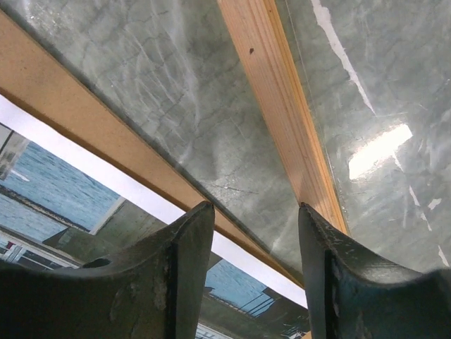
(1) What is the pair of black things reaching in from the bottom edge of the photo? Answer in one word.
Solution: Gripper
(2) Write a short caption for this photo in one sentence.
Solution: A black gripper hovers over long brown boards lying on a shiny grey floor.
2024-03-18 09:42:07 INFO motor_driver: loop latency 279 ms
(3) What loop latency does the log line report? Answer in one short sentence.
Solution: The log line reports a loop latency of 279 ms.
(4) How far off is the brown board at pixel column 61, row 99 from the hand's fingertips? Measure in centimeters.
Solution: 9.9 cm.
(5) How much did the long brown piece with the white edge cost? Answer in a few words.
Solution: Can't tell from the photo.
